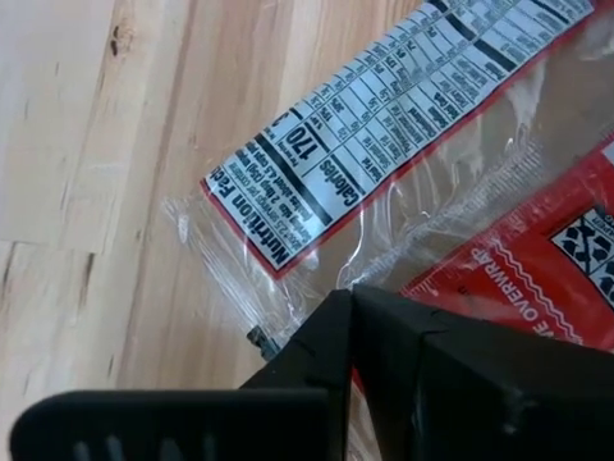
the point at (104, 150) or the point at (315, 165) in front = the point at (315, 165)
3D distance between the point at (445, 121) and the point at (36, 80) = 0.130 m
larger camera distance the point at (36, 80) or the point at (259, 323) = the point at (36, 80)
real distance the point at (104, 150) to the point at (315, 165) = 0.069 m
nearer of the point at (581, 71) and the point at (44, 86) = the point at (581, 71)
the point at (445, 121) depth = 0.103 m
